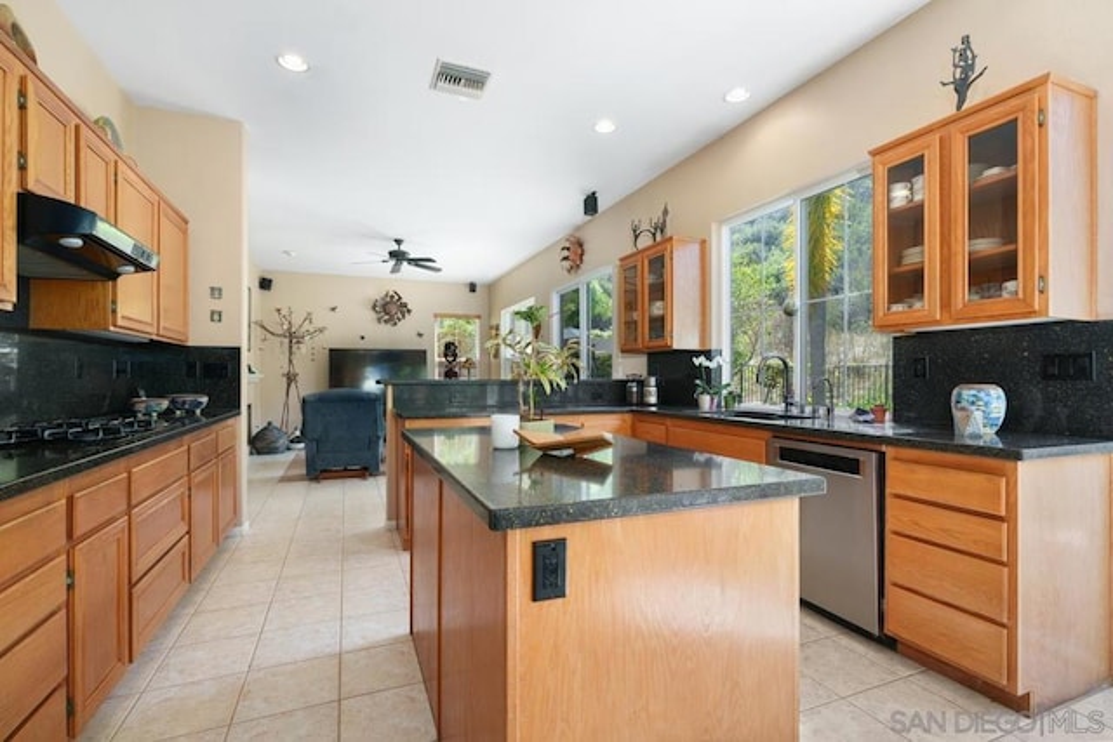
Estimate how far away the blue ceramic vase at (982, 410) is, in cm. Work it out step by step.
Endpoints: (950, 407), (1007, 407)
Actual span ≈ 22.2 cm
Apparent span = 1007 - 950 = 57 px
Focal length ≈ 530 px
Depth = focal length × actual span / apparent span = 530 × 22.2 / 57 = 206.4 cm
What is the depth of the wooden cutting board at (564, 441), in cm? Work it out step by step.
Endpoints: (519, 439), (612, 442)
Actual span ≈ 27.9 cm
Apparent span = √((612 - 519)² + (442 - 439)²) = 93 px
Depth = focal length × actual span / apparent span = 530 × 27.9 / 93 = 159.0 cm
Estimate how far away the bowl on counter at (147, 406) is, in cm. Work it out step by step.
Endpoints: (130, 403), (170, 404)
Actual span ≈ 22.9 cm
Apparent span = √((170 - 130)² + (404 - 403)²) = 40 px
Depth = focal length × actual span / apparent span = 530 × 22.9 / 40 = 303.4 cm
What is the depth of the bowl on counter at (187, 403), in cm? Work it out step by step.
Endpoints: (170, 402), (208, 402)
Actual span ≈ 23.0 cm
Apparent span = 208 - 170 = 38 px
Depth = focal length × actual span / apparent span = 530 × 23.0 / 38 = 320.8 cm
